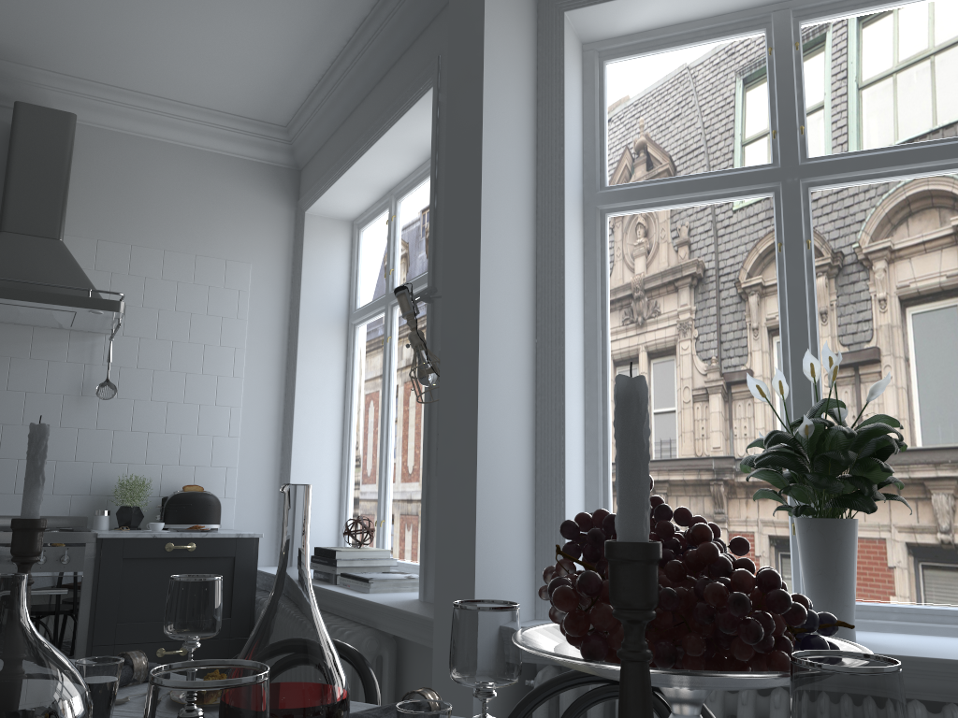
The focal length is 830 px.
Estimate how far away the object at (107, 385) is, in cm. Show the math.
Edge pixels: (110, 339), (110, 400)
True span ≈ 31.2 cm
Apparent span = 400 − 339 = 61 px
Depth = focal length × true span / apparent span = 830 × 31.2 / 61 = 424.5 cm
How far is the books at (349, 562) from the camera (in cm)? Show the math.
Edge pixels: (311, 562), (396, 560)
True span ≈ 38.2 cm
Apparent span = √((396 − 311)² + (562 − 560)²) = 85 px
Depth = focal length × true span / apparent span = 830 × 38.2 / 85 = 373.0 cm
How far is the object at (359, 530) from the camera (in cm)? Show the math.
Edge pixels: (359, 515), (359, 548)
True span ≈ 15.1 cm
Apparent span = 548 − 515 = 33 px
Depth = focal length × true span / apparent span = 830 × 15.1 / 33 = 379.8 cm
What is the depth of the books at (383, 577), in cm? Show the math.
Edge pixels: (338, 578), (419, 576)
True span ≈ 33.3 cm
Apparent span = √((419 − 338)² + (578 − 576)²) = 81 px
Depth = focal length × true span / apparent span = 830 × 33.3 / 81 = 341.2 cm
